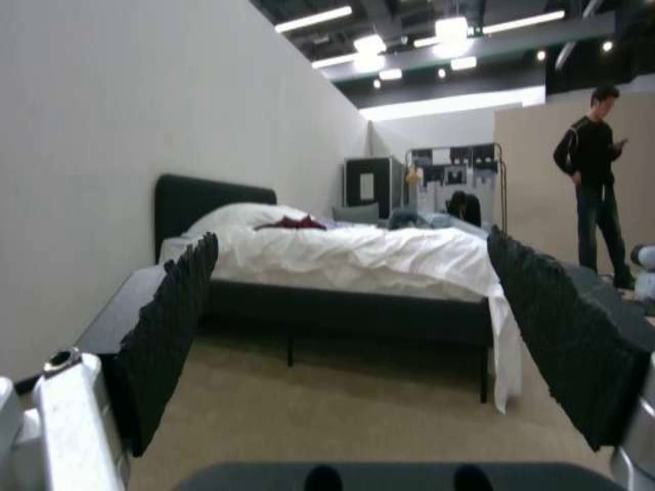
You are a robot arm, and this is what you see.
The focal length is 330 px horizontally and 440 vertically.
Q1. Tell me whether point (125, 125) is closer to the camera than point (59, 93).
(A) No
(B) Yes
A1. A

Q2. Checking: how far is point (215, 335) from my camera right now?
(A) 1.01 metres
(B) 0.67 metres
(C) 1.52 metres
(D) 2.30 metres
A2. D

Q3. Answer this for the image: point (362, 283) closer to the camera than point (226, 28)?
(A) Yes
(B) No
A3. A

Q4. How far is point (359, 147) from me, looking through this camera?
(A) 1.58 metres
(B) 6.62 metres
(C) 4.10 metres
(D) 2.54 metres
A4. B

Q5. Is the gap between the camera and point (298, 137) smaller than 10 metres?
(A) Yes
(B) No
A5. A

